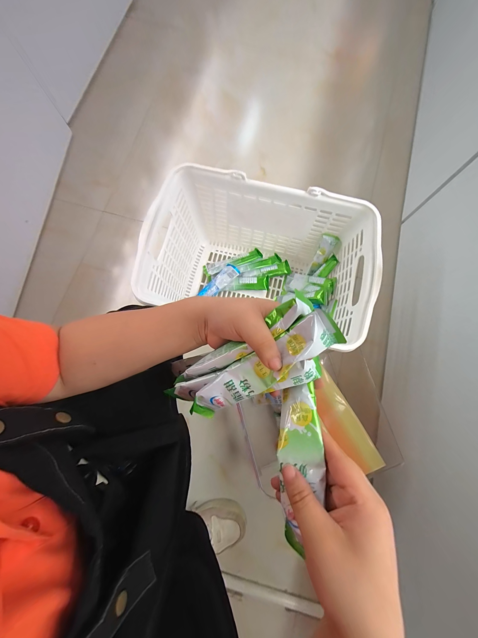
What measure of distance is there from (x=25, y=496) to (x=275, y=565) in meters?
0.57

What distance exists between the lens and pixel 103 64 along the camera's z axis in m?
0.81

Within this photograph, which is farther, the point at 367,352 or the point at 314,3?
the point at 314,3

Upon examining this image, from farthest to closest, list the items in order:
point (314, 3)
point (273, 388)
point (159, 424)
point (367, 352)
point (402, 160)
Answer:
point (314, 3) → point (402, 160) → point (367, 352) → point (159, 424) → point (273, 388)

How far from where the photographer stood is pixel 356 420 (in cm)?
48.0

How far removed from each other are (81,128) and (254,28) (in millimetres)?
652

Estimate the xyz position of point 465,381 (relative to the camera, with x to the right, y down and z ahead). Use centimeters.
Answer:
(40.7, 11.1, 41.9)

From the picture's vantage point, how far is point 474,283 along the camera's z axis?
447 millimetres

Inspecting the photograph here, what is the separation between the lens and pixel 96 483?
285 millimetres

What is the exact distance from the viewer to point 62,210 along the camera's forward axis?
716 mm

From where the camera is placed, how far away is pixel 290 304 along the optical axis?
195 mm

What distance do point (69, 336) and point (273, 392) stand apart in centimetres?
23.1

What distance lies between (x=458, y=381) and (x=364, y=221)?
350 millimetres

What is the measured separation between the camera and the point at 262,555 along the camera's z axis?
519mm

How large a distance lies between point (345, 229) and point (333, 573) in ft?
1.80

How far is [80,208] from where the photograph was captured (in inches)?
28.79

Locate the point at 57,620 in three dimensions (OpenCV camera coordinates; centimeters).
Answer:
(-12.5, 20.8, 16.1)

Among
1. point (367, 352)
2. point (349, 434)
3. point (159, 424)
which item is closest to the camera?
point (159, 424)

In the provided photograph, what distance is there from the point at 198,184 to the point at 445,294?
1.906 feet

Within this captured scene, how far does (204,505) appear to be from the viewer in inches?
21.22

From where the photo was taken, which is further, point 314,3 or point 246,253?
point 314,3

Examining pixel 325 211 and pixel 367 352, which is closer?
pixel 325 211

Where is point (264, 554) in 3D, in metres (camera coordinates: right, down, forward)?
(0.057, 0.524, 0.520)
